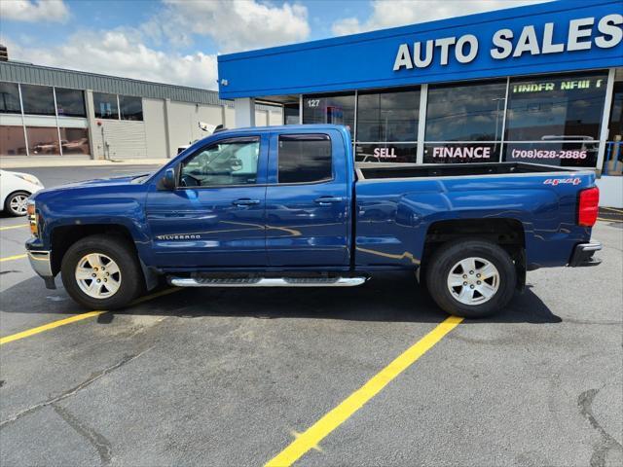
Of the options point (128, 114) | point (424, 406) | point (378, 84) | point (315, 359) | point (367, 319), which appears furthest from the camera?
point (128, 114)

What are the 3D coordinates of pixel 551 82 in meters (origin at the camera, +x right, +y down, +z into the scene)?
(6.34, -4.00, 11.41)

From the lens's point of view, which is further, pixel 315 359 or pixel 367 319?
pixel 367 319

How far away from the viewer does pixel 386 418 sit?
9.32 feet

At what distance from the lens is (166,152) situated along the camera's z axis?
4222 cm

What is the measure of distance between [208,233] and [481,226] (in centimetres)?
276

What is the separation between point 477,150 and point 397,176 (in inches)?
312

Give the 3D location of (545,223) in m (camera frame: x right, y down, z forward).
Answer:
(2.21, -0.10, 4.09)

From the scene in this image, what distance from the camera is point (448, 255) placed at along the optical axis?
429cm

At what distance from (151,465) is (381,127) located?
13.0 metres

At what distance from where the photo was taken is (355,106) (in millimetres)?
14477

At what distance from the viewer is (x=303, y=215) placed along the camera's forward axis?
4277mm

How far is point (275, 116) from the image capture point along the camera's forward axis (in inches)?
2053

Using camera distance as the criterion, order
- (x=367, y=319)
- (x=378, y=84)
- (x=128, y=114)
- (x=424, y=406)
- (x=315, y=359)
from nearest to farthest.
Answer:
(x=424, y=406) → (x=315, y=359) → (x=367, y=319) → (x=378, y=84) → (x=128, y=114)

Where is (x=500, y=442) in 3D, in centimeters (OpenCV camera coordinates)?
(113, 125, 259)

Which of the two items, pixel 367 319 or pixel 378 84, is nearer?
pixel 367 319

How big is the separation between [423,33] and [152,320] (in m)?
11.3

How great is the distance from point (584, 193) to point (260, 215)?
120 inches

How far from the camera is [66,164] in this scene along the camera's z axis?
106 ft

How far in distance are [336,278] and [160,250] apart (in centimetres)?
184

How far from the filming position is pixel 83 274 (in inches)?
182

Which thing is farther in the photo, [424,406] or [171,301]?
[171,301]

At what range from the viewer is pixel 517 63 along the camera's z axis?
37.0 ft
